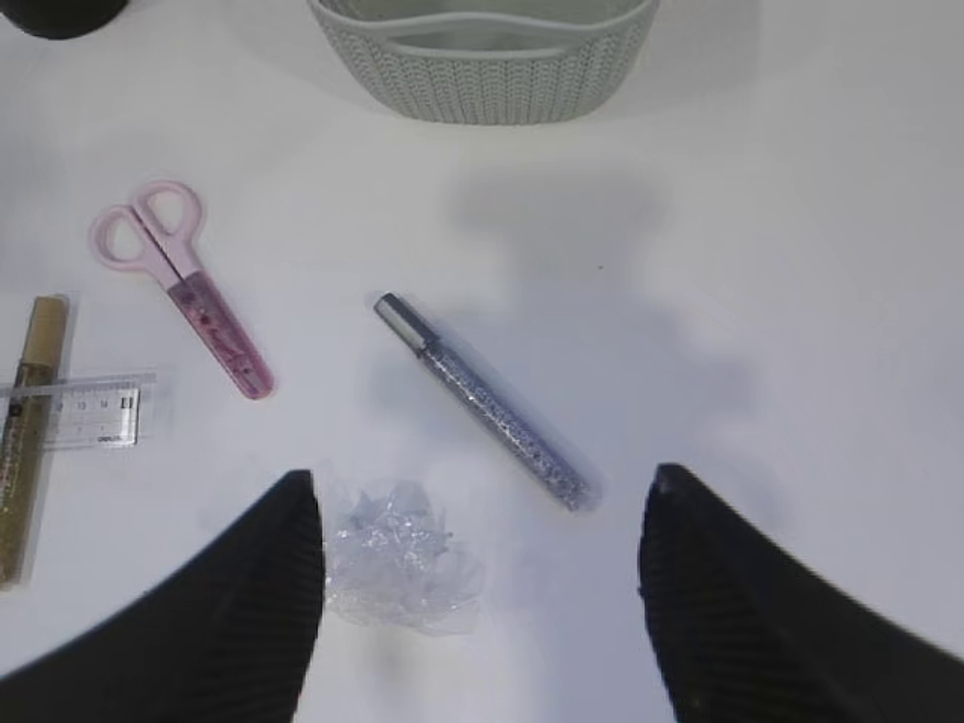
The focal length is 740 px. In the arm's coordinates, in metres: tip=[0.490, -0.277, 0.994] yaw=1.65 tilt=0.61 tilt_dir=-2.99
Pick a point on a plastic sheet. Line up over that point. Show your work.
Plastic sheet: at (401, 556)
Going straight down, the gripper lands at: (494, 477)
Gap right in the picture ≈ -0.041 m
Gap up in the picture ≈ -0.033 m
Picture right, in the arm's axes = (cos(yaw), sin(yaw)) = (cos(1.65), sin(1.65)) = (-0.079, 0.997)
Picture up, in the arm's axes = (-sin(yaw), cos(yaw)) = (-0.997, -0.079)
Move = gap right × picture right + gap up × picture up = -0.041 × (-0.079, 0.997) + (-0.033) × (-0.997, -0.079) = (0.036, -0.038) m
Goal = tip + move = (0.490, -0.277) + (0.036, -0.038) = (0.526, -0.315) m
Distance to move = √(0.036² + (-0.038)²) = 0.052 m
Lined up before moving (within 0.02 m)? 0.052 ≥ 0.02, so no
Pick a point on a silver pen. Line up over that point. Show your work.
Silver pen: at (482, 398)
Going straight down, the gripper lands at: (494, 477)
Gap right in the picture ≈ -0.004 m
Gap up in the picture ≈ 0.034 m
Picture right, in the arm's axes = (cos(yaw), sin(yaw)) = (cos(1.65), sin(1.65)) = (-0.079, 0.997)
Picture up, in the arm's axes = (-sin(yaw), cos(yaw)) = (-0.997, -0.079)
Move = gap right × picture right + gap up × picture up = -0.004 × (-0.079, 0.997) + 0.034 × (-0.997, -0.079) = (-0.034, -0.007) m
Goal = tip + move = (0.490, -0.277) + (-0.034, -0.007) = (0.456, -0.284) m
Distance to move = √((-0.034)² + (-0.007)²) = 0.035 m
Lined up before moving (within 0.02 m)? 0.035 ≥ 0.02, so no
